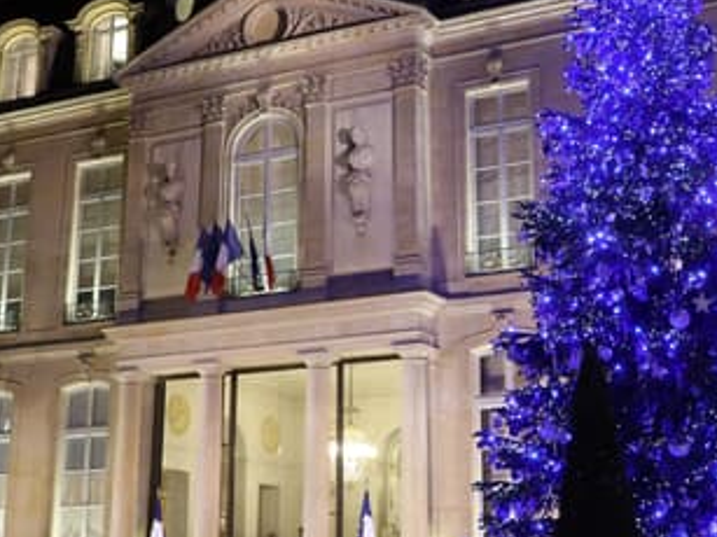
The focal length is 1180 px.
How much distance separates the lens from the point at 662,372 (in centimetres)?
1076

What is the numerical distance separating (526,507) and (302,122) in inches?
393

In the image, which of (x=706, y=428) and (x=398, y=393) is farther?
(x=398, y=393)

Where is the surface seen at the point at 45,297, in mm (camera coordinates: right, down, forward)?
(-5706, 535, 21690)

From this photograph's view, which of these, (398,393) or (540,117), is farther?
(398,393)

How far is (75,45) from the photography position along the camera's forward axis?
75.7 ft

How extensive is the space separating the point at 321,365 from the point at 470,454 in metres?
2.66

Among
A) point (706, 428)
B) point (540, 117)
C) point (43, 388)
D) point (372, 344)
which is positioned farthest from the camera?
point (43, 388)

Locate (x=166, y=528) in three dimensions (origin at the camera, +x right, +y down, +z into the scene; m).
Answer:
(-3.38, 4.61, 20.94)

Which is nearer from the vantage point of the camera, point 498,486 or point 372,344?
point 498,486

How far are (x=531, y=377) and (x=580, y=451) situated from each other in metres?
6.24

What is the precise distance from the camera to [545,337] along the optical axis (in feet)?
37.8

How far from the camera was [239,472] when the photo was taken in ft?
73.9

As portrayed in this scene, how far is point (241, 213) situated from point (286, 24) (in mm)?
3280

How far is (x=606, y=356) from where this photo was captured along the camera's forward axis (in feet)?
36.0

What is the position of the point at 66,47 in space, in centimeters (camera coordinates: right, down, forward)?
(-571, -432, 2329)

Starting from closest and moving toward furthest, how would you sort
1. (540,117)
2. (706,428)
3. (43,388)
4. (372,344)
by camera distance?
(706,428), (540,117), (372,344), (43,388)

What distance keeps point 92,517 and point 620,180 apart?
12.3 meters

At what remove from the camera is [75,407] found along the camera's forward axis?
21.0 meters

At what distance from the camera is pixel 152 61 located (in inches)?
825

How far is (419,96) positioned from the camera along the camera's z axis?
738 inches

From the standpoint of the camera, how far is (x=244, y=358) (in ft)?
61.6

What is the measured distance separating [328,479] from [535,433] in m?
6.90
